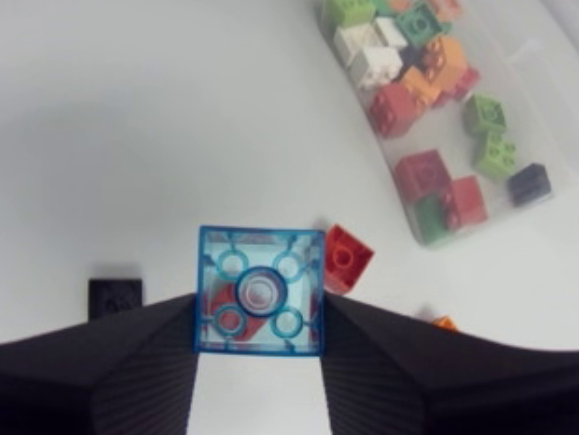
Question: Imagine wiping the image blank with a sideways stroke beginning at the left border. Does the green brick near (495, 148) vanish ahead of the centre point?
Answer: No

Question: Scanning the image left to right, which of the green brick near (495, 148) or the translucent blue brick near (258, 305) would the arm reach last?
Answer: The green brick

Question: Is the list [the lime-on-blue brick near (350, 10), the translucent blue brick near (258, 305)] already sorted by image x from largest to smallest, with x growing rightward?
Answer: Yes

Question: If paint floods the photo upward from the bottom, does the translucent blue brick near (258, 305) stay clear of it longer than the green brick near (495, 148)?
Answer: No

